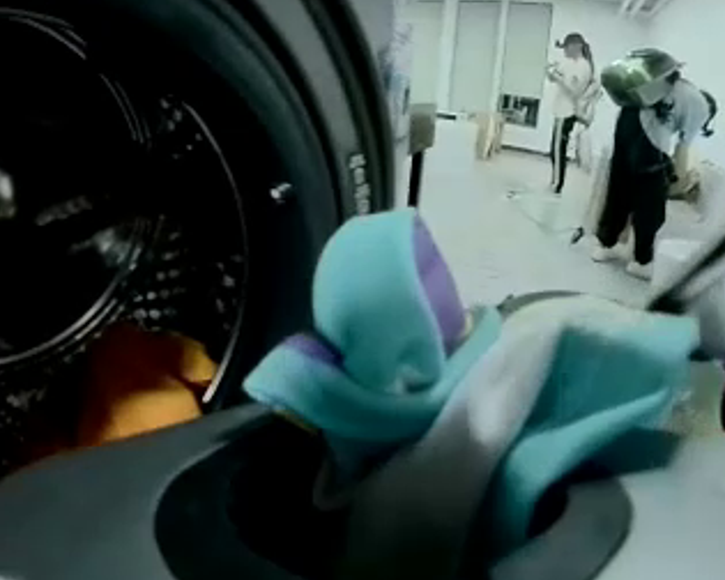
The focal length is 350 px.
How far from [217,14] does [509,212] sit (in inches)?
110.47

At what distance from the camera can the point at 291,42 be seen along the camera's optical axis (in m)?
0.140

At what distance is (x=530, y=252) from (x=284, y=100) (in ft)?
7.176

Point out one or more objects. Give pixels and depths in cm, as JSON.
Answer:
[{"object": "orange garment", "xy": [134, 383], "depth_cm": 28.0}]

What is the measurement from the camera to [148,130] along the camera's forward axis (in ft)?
1.467

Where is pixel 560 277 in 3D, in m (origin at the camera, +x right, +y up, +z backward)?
(1.114, 0.041, -1.790)

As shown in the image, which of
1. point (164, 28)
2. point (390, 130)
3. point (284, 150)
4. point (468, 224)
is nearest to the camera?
point (164, 28)

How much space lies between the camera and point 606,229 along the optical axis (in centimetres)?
190.7

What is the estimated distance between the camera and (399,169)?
0.272m

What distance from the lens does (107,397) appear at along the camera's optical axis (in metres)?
0.265

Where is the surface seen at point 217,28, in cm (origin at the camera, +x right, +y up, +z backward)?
(-6.2, 10.3, -11.1)

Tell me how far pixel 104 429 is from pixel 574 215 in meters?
3.184

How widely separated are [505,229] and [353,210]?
2339 mm

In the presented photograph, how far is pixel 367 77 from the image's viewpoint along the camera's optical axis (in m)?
0.188

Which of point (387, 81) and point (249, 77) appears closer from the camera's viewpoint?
point (249, 77)

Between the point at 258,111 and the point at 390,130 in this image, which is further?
the point at 390,130

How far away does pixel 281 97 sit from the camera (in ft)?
0.507

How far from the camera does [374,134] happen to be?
22.5 centimetres
